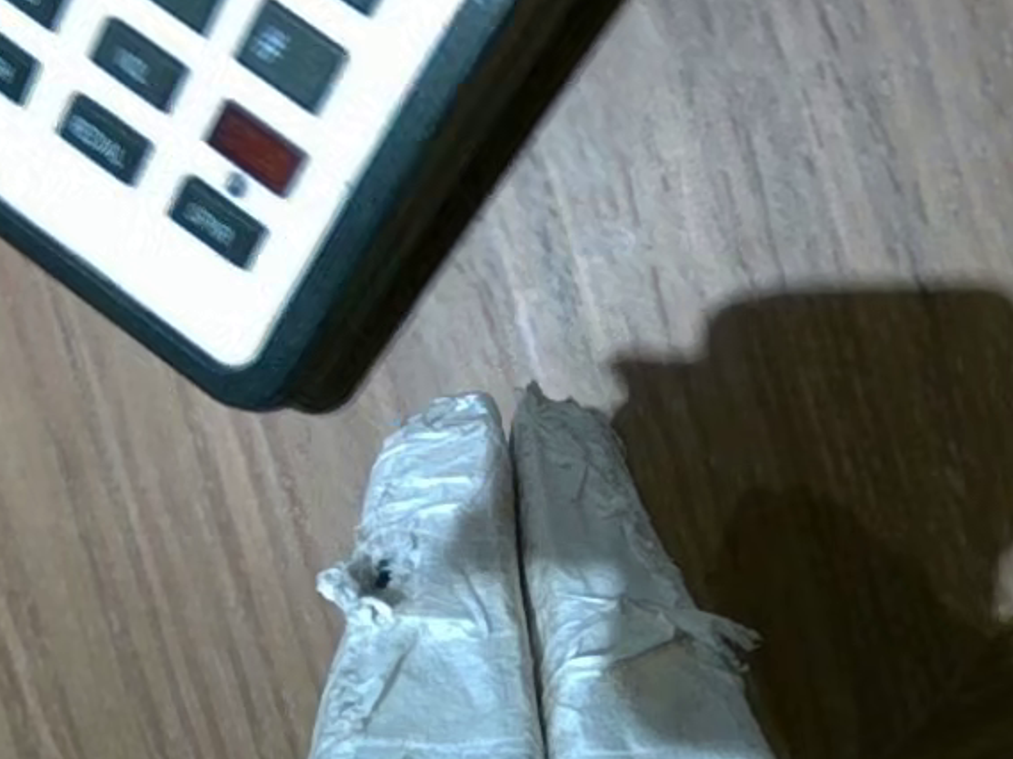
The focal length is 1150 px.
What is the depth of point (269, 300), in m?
0.171
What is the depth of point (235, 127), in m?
0.164
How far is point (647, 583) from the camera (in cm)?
9.6
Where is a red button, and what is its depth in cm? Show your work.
Location: (253, 146)
Edges: (218, 120), (294, 176)
Size in pixels = √((294 − 218)² + (176 − 120)²) = 94 px
Actual size ≈ 1.4 cm
Depth = focal length × actual size / size in pixels = 1150 × 1.4 / 94 = 17.1 cm
